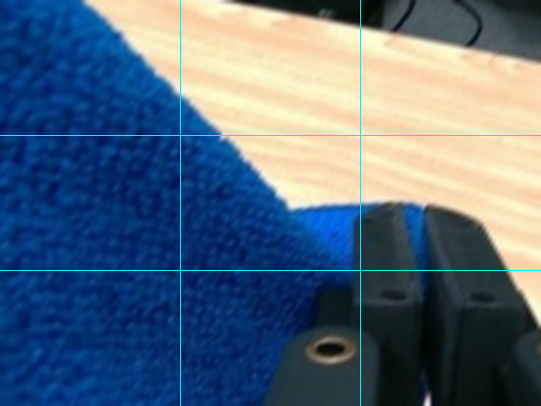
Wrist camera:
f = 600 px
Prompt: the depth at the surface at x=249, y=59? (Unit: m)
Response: 0.349 m from the camera.

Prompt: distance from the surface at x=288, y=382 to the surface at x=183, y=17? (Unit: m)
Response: I get 0.363 m.

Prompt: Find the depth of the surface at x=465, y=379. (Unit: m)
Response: I'd say 0.076 m.

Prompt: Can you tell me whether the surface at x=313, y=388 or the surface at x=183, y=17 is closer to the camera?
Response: The surface at x=313, y=388, by the look of it.

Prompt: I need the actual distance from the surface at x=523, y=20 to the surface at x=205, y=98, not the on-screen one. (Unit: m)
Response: approx 1.415 m

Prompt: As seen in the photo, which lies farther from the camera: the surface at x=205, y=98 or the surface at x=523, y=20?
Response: The surface at x=523, y=20 is further away.

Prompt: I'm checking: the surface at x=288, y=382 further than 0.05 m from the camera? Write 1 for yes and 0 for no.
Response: 1

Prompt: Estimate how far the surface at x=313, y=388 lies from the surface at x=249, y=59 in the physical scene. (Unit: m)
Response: Best guess: 0.302 m.

